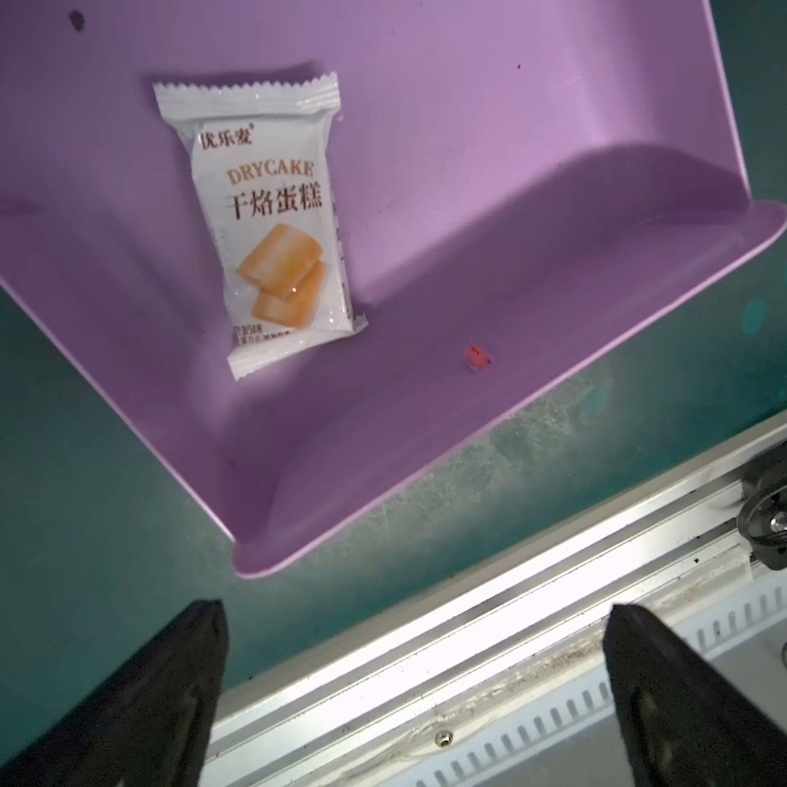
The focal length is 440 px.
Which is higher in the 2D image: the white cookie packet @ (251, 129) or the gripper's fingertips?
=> The white cookie packet @ (251, 129)
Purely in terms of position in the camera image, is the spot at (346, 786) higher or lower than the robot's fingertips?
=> Lower
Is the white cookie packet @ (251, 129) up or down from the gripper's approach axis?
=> Up
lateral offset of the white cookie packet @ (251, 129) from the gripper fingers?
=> Left: 5.2 centimeters
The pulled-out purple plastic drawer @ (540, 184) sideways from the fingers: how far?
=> Right: 4.8 centimeters
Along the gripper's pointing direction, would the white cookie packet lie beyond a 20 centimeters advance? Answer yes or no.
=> No
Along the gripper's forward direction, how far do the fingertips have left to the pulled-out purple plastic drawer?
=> 12.5 centimeters
